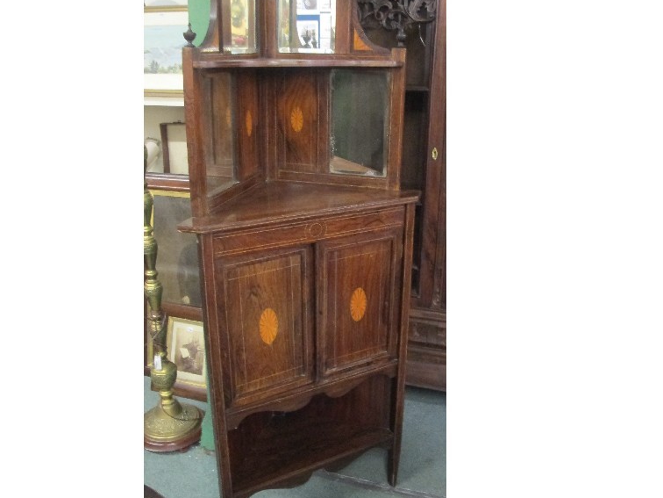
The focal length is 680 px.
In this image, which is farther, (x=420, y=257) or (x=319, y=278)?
(x=420, y=257)

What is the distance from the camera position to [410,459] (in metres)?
2.41

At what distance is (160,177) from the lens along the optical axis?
2.73 meters

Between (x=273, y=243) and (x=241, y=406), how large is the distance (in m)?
0.45

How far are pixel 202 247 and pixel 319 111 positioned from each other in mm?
680

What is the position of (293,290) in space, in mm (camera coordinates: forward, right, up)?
(1888, -106, -114)

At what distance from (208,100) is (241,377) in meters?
0.75

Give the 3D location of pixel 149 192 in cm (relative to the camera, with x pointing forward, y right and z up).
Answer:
(257, -70, 21)

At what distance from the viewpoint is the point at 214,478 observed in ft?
7.51

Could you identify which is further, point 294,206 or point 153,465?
point 153,465

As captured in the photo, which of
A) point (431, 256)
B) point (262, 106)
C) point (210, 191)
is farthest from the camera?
point (431, 256)

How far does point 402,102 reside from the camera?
1991 mm

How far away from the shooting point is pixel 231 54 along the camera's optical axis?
184cm

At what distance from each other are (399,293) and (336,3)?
0.89 meters

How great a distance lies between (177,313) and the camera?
282cm

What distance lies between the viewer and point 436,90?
246 centimetres

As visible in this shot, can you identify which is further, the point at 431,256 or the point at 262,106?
the point at 431,256

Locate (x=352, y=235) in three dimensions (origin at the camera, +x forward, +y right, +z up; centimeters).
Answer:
(194, 6, 4)

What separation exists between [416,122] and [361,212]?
0.81 m

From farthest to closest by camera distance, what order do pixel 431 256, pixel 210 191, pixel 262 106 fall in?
pixel 431 256 → pixel 262 106 → pixel 210 191

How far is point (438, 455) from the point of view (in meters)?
2.43

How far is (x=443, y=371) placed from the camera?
274 centimetres

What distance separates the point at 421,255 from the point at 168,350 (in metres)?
1.12
